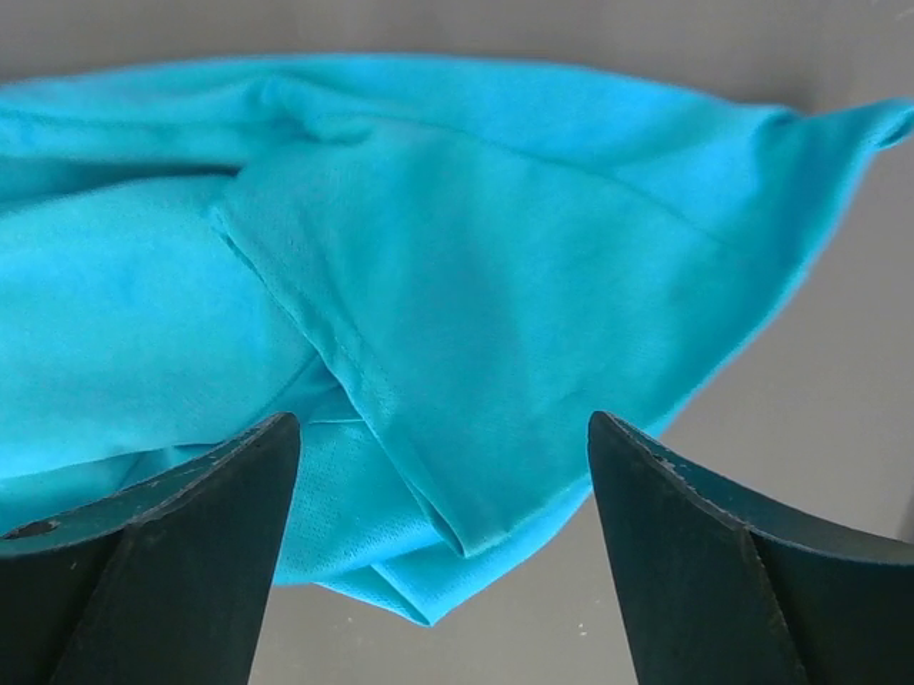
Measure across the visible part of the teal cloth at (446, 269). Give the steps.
True size ≈ 20.3 cm
Opposite edges: (425, 623), (459, 60)
Apparent size = √((459 − 425)² + (623 − 60)²) = 564 px
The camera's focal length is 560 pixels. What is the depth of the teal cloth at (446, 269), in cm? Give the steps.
Depth = focal length × true size ÷ apparent size = 560 × 20.3 ÷ 564 = 20.2 cm
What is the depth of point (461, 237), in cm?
19.3
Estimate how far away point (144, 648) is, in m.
0.073
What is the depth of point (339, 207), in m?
0.183
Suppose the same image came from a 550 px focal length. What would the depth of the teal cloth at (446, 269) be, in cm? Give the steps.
Depth = focal length × true size ÷ apparent size = 550 × 20.3 ÷ 564 = 19.8 cm
